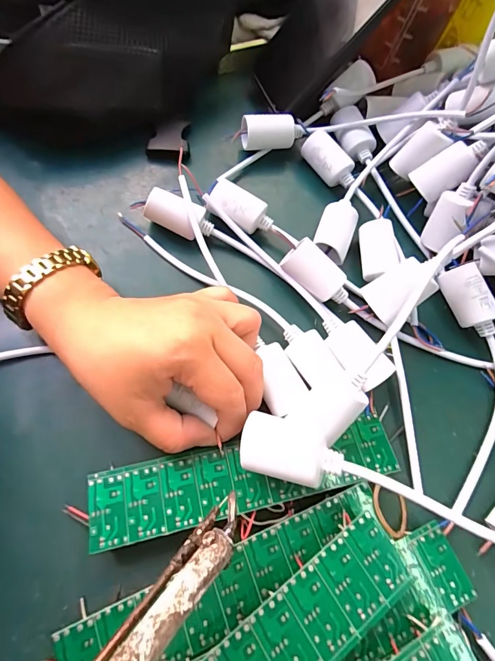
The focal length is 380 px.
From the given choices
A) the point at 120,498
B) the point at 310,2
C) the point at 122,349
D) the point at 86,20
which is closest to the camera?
the point at 122,349

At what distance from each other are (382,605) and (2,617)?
20.0cm

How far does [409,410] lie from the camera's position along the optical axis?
27.9 centimetres

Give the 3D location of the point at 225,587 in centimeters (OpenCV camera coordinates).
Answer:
(-1.3, 13.4, 22.5)

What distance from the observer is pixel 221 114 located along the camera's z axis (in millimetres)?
356

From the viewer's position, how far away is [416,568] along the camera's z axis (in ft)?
0.789

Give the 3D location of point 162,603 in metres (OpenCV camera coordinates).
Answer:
(-0.035, 0.106, 0.166)

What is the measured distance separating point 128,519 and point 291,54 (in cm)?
37.8

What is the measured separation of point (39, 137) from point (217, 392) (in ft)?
0.879

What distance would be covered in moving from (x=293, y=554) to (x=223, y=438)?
72 millimetres

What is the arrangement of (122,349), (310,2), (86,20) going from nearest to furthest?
(122,349) → (86,20) → (310,2)

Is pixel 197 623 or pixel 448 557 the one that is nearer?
pixel 197 623

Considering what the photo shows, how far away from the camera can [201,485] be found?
0.782ft

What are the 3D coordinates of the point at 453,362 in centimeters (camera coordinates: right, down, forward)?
(15.1, 2.0, 29.6)

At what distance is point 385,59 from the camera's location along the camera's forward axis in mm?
346

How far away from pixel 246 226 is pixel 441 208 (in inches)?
6.01

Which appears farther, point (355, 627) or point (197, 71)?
point (197, 71)

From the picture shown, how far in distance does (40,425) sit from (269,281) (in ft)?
0.628

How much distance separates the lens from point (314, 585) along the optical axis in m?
0.216

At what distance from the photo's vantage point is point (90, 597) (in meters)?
0.228

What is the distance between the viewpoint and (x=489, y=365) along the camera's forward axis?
0.295 m

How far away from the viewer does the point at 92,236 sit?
11.56 inches

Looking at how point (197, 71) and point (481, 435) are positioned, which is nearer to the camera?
point (481, 435)
